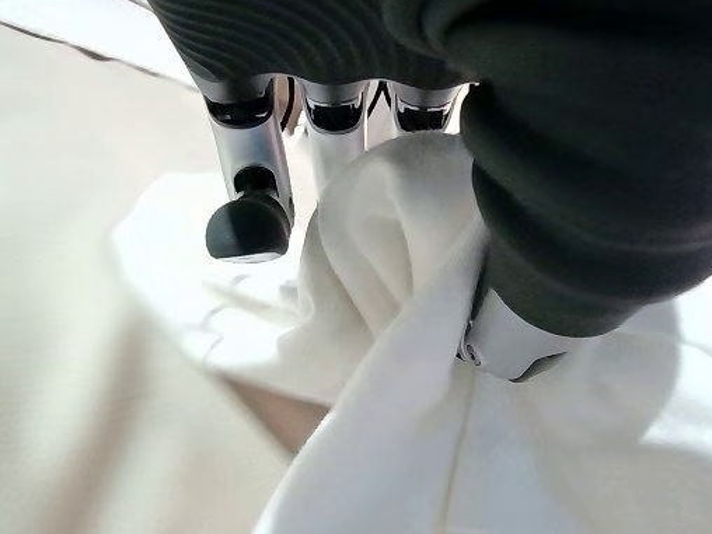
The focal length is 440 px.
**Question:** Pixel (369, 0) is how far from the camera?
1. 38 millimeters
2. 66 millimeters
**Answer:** 2

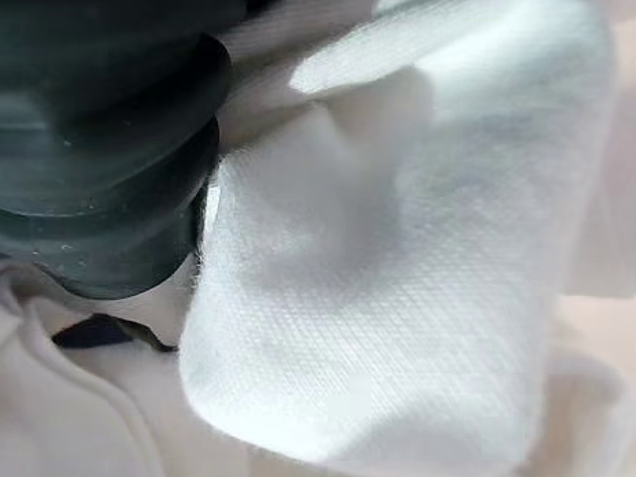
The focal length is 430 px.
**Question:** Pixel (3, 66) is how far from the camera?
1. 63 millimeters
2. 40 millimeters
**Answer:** 2

